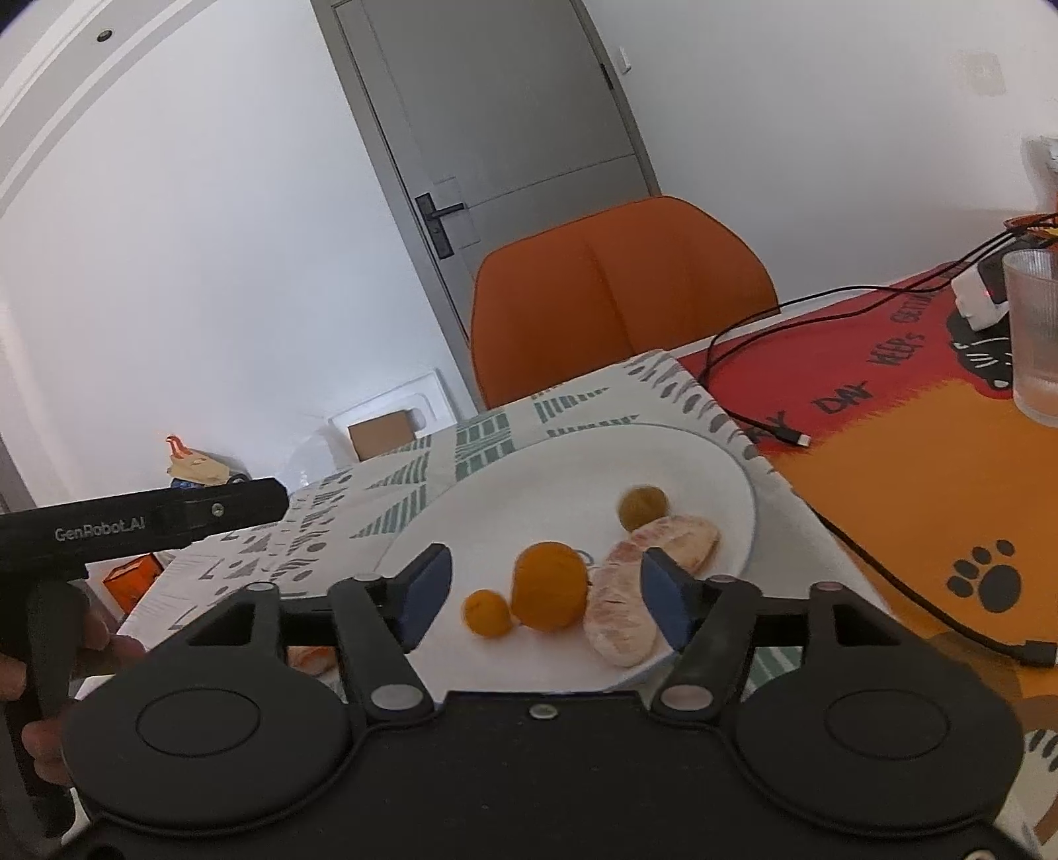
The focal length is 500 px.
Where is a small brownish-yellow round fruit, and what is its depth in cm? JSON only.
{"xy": [641, 506], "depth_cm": 25.6}
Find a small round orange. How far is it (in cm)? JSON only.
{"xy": [549, 595], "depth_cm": 21.9}
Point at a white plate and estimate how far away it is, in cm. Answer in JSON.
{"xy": [560, 488], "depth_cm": 31.2}
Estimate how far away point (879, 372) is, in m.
0.33
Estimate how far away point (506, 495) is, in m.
0.32
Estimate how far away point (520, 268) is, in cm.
74.0
